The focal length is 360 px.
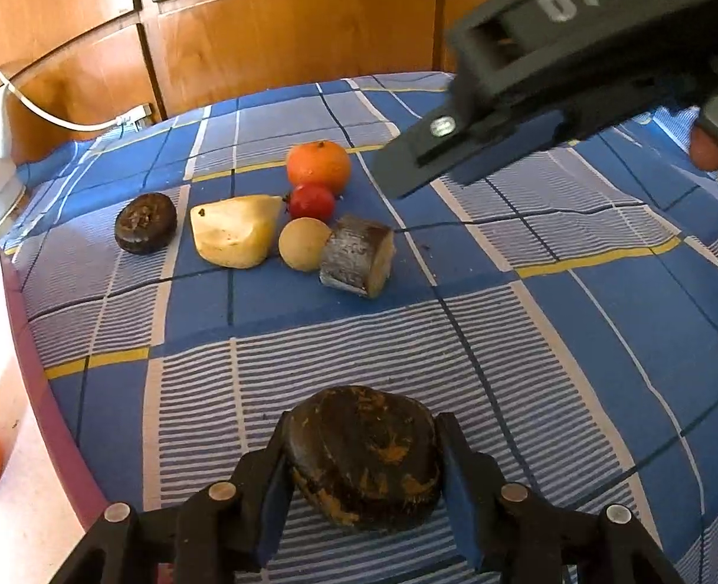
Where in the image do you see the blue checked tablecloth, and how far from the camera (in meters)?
[576,341], 0.143 meters

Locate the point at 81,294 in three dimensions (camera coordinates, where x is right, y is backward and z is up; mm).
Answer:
(-167, -172, 3)

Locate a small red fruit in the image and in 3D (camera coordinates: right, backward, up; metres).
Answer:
(311, 201), at (-0.026, -0.193, 0.050)

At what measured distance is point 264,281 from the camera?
17.4 cm

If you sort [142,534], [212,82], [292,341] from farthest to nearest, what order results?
[212,82] → [292,341] → [142,534]

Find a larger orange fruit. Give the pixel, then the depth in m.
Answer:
(319,167), 0.204 m

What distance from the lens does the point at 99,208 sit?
0.770 ft

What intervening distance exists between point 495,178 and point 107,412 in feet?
0.89

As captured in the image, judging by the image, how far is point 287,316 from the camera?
0.516 ft

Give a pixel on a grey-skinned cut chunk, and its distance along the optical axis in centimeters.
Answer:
[357,264], 14.5 centimeters

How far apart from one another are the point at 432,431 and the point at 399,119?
29.7cm

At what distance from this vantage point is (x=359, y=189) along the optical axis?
0.23 m

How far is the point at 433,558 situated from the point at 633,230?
248mm

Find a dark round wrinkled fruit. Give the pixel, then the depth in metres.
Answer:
(146, 223), 0.184 metres

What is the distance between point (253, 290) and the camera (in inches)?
6.67

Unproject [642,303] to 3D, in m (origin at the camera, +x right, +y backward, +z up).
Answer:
(0.158, -0.157, -0.002)

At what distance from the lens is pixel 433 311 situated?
0.16 metres

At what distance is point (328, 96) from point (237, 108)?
10.3 centimetres

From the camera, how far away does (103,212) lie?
23.1 centimetres

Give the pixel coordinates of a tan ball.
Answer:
(304, 244)

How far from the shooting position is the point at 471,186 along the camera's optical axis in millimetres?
232

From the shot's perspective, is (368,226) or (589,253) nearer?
(368,226)

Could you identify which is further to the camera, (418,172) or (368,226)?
(368,226)
